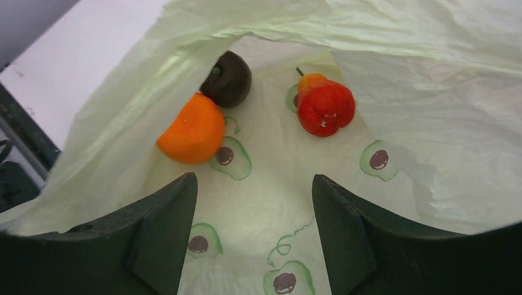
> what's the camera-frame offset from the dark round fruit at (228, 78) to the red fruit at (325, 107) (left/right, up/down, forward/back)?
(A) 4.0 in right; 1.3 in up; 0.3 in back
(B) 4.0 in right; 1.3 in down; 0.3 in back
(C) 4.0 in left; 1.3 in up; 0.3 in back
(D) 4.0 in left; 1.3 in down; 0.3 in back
B
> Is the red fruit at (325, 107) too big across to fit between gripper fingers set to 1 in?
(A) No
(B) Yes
B
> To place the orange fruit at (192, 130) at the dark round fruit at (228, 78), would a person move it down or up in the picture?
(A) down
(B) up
B
